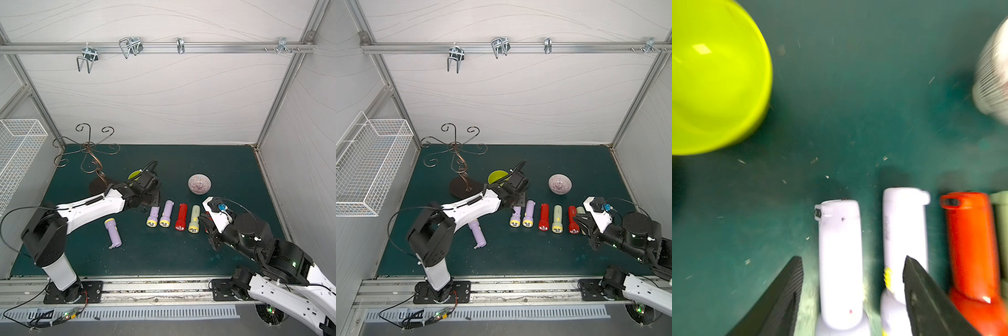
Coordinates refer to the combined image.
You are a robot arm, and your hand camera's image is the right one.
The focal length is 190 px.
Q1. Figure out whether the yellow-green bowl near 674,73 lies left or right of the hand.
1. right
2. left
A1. 2.

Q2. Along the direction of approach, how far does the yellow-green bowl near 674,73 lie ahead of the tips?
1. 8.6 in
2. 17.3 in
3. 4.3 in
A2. 3.

